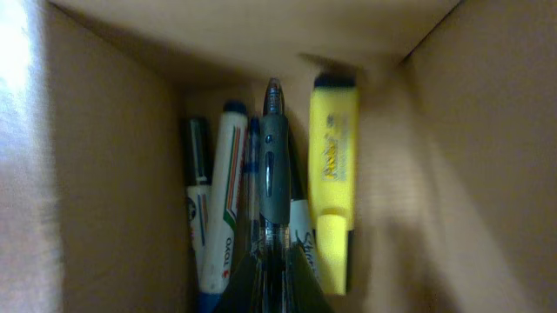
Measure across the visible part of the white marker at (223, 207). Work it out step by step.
Real size ≈ 1.5 cm
Edge pixels: (208, 205), (237, 209)
Size in the image = sqrt((237 - 208)^2 + (209 - 205)^2) = 29 px
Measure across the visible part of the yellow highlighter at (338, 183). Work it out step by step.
Real size ≈ 2.5 cm
Edge pixels: (309, 183), (354, 184)
Size in the image = sqrt((354 - 309)^2 + (184 - 183)^2) = 45 px
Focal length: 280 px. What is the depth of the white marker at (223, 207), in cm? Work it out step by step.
Depth = focal length * real size / size in the image = 280 * 1.5 / 29 = 14.5 cm
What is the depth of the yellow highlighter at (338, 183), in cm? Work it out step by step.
Depth = focal length * real size / size in the image = 280 * 2.5 / 45 = 15.6 cm
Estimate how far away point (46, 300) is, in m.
0.075
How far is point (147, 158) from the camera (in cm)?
12.6
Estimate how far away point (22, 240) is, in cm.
18.3
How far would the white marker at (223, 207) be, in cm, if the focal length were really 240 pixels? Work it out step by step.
Depth = focal length * real size / size in the image = 240 * 1.5 / 29 = 12.4 cm
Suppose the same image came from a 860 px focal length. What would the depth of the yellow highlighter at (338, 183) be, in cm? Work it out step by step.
Depth = focal length * real size / size in the image = 860 * 2.5 / 45 = 47.8 cm
